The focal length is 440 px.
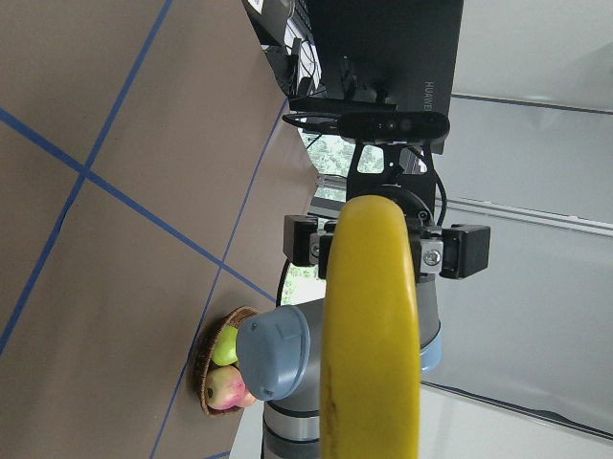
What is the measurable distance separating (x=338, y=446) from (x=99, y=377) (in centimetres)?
55.1

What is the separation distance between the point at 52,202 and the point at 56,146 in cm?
6.0

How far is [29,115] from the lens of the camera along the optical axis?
0.436 meters

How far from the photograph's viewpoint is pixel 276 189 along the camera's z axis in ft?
3.468

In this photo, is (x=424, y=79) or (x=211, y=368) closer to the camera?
(x=211, y=368)

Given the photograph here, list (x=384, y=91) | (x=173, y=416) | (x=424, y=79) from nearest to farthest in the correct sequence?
1. (x=173, y=416)
2. (x=424, y=79)
3. (x=384, y=91)

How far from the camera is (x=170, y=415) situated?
818mm

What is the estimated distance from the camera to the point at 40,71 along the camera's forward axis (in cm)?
43.7

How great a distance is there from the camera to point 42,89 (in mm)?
444

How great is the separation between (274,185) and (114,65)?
1.791 feet

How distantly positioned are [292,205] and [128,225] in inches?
24.27

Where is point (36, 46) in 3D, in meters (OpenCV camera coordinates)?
(-0.261, -0.179, 0.428)

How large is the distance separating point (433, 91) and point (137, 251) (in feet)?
2.479

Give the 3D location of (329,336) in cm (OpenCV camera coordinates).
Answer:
(0.9, 4.1, 17.3)

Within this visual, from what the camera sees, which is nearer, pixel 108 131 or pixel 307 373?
pixel 307 373

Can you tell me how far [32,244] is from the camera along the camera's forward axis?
47.0 cm

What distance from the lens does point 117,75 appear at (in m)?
0.530

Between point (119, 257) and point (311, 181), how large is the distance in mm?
757

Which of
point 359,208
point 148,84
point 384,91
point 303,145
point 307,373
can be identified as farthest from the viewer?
point 303,145

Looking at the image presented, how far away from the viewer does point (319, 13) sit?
0.939 m

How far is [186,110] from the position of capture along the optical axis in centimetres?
66.9

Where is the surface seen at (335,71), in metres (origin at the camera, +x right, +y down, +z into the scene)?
(0.071, -0.391, 1.084)

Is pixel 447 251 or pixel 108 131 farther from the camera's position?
pixel 108 131
